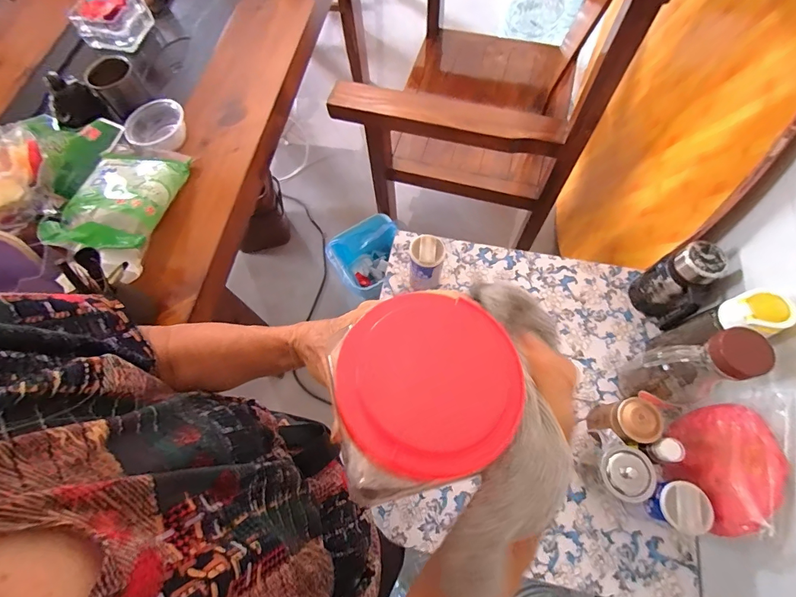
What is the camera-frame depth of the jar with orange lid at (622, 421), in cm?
61.7
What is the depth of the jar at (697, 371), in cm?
58.1
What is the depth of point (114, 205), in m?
0.63
